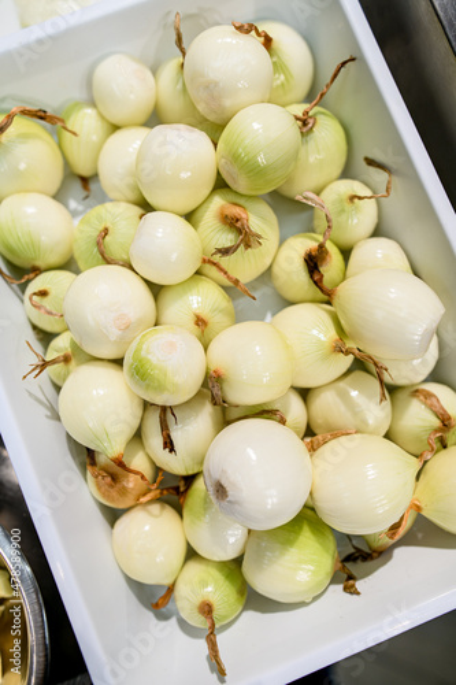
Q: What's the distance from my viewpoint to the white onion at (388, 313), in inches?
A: 24.2 inches from the camera.
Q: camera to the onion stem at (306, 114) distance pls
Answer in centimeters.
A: Around 66.1 centimeters.
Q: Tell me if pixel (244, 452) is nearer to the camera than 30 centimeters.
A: no
